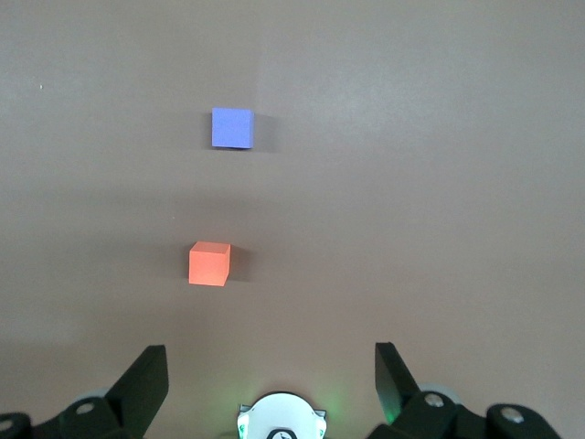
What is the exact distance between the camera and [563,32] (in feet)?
1.909

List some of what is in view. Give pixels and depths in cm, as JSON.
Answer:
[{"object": "purple block", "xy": [230, 126], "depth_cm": 56.5}, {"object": "orange block", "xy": [208, 263], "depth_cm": 61.5}]

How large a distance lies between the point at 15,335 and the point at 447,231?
881mm

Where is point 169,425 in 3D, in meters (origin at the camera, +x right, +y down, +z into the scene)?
(-0.273, 0.446, 0.764)

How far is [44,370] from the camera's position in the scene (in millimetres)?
733

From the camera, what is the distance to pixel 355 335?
28.00 inches

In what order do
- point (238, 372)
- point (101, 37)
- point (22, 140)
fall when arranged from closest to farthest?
1. point (101, 37)
2. point (22, 140)
3. point (238, 372)

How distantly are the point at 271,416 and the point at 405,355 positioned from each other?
297 millimetres

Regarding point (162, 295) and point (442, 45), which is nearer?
point (442, 45)

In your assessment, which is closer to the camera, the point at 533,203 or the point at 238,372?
the point at 533,203

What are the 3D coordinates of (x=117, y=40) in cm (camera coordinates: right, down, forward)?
(-29.7, -30.2, 58.7)

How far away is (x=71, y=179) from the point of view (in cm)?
64.0

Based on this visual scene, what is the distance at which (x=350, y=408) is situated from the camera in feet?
2.466

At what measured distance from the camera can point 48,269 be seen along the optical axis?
681mm

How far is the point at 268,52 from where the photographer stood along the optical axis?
1.937ft

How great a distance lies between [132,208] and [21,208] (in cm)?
20.8

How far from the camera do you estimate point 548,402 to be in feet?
2.453

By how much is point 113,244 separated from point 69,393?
35.8 centimetres
